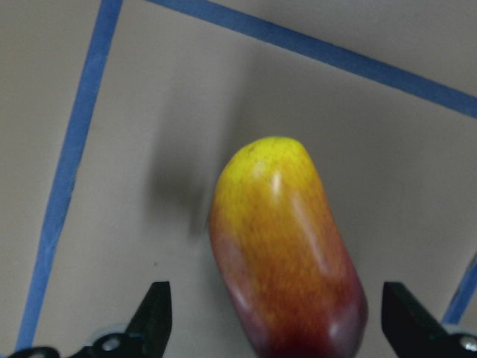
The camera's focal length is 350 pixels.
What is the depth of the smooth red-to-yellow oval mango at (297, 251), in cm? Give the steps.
Physical size ≈ 5.8 cm
Edges: (224, 280), (340, 235)
Size in pixels = √((340 - 224)² + (280 - 235)²) = 124 px
Depth = focal length × physical size / size in pixels = 350 × 5.8 / 124 = 16.4 cm
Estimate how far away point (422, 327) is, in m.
0.109
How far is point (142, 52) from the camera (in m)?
0.185
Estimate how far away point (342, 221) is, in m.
0.204
